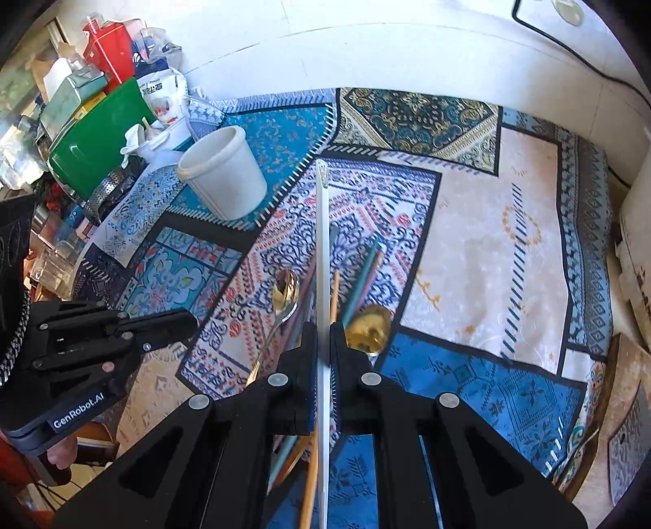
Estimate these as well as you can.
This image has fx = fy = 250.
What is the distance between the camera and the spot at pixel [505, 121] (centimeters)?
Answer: 21.9 centimeters.
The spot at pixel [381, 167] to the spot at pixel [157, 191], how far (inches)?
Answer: 15.8 inches.
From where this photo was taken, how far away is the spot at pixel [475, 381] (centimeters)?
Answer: 15.3 centimeters.
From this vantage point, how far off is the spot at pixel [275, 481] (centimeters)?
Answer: 14.6 centimeters.
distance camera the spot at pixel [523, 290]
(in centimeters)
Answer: 17.5 centimeters.
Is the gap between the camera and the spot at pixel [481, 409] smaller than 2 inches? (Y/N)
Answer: N.
